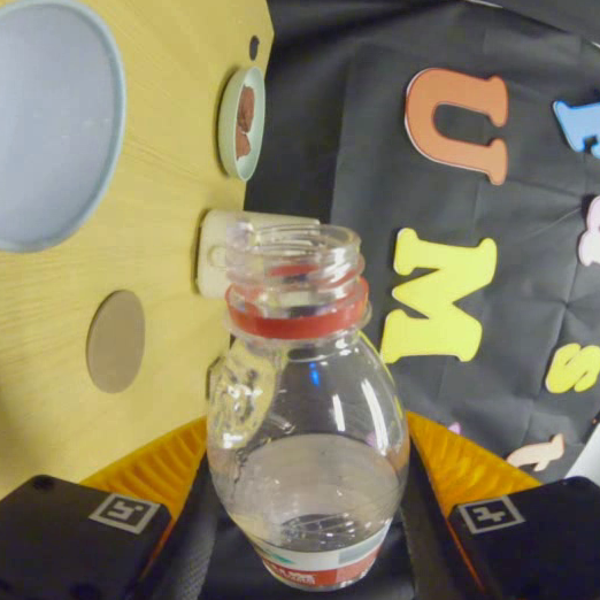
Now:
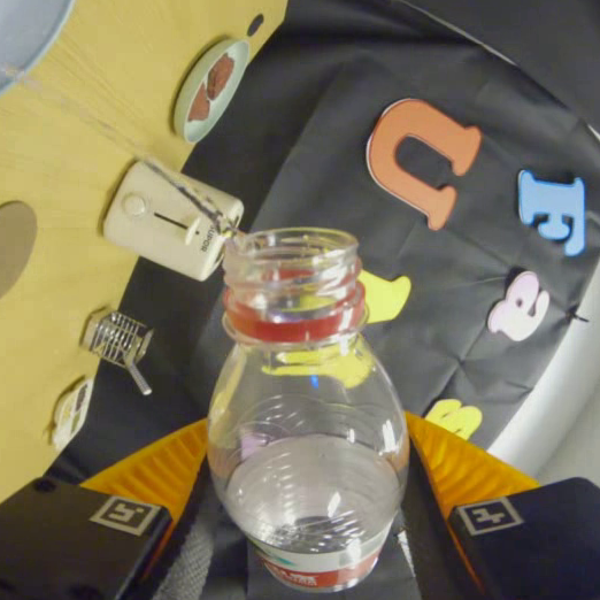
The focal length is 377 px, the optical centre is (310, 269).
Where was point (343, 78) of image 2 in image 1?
[353, 70]
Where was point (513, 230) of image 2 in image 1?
[570, 161]
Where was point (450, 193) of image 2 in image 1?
[499, 146]
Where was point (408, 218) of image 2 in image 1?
[471, 182]
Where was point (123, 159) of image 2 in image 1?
[193, 216]
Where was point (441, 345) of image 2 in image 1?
[543, 293]
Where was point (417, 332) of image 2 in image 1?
[517, 288]
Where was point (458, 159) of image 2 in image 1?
[493, 111]
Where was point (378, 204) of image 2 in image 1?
[438, 177]
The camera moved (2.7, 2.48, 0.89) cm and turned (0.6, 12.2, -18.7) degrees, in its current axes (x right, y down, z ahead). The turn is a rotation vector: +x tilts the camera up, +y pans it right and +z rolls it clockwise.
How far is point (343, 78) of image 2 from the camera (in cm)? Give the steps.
In image 1: (353, 70)
Lens distortion: too large to triangulate
Estimated depth ≈ 79.9 cm
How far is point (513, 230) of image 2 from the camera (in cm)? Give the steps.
In image 1: (570, 161)
Lens distortion: too large to triangulate
Estimated depth ≈ 107.2 cm
